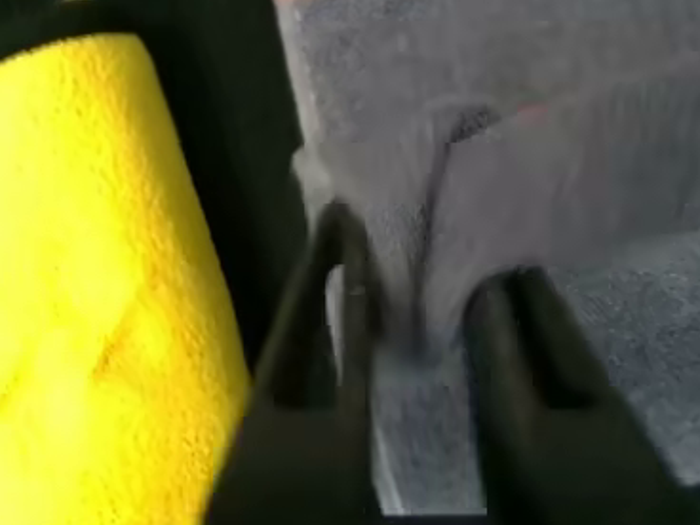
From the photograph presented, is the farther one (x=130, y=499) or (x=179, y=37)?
(x=179, y=37)

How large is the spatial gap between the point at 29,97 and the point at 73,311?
51mm

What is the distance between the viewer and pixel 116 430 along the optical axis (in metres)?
0.150

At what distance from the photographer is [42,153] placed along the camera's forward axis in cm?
14.4

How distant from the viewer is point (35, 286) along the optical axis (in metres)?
0.148

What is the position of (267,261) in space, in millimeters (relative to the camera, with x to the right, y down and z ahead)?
(-24, 0, 182)

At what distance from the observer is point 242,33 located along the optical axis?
17.5 cm

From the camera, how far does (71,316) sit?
0.487 feet

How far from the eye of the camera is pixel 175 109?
0.590 feet

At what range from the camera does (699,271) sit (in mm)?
153

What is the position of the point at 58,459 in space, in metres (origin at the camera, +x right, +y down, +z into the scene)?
(-0.070, 0.047, 0.149)

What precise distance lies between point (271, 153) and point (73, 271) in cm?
6.3

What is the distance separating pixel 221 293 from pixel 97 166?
4.5 centimetres

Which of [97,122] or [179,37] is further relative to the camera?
[179,37]

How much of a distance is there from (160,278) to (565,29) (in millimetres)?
118

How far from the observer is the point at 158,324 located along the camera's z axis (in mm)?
151

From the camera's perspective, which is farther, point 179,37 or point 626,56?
point 179,37

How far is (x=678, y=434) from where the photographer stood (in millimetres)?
158

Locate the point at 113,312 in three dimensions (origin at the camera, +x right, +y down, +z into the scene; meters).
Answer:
(-0.057, 0.012, 0.149)

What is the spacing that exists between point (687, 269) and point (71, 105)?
0.511ft
